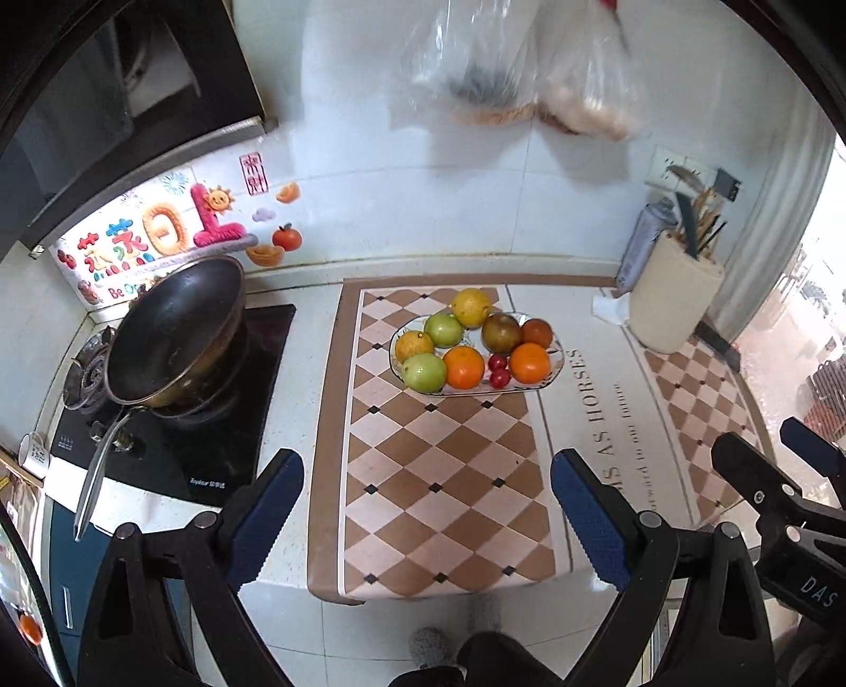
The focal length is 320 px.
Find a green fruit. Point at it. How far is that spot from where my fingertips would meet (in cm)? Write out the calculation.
Where the fingertips would meet: at (424, 442), depth ≈ 13.1 cm
Green fruit: at (424, 370), depth ≈ 43.0 cm
Forward = object depth − fingertip depth = 43.0 − 13.1 = 29.9 cm
Right of the fingertips ≈ -0.1 cm
Down from the fingertips ≈ -1.9 cm
Straight-line distance = √(forward² + right² + down²) = √(29.9² + (-0.1)² + (-1.9)²) = 30.0 cm
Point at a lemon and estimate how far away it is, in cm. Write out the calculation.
Position in the image: (471, 306)
Edges: (458, 320), (485, 294)
Size in pixels = √((485 − 458)² + (320 − 294)²) = 37 px
Actual size ≈ 5.9 cm
Distance = focal length × actual size / size in pixels = 320 × 5.9 / 37 = 51.0 cm
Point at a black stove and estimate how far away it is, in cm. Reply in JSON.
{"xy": [195, 456], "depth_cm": 40.9}
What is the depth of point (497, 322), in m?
0.490
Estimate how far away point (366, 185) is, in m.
0.499
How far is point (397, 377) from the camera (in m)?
0.474
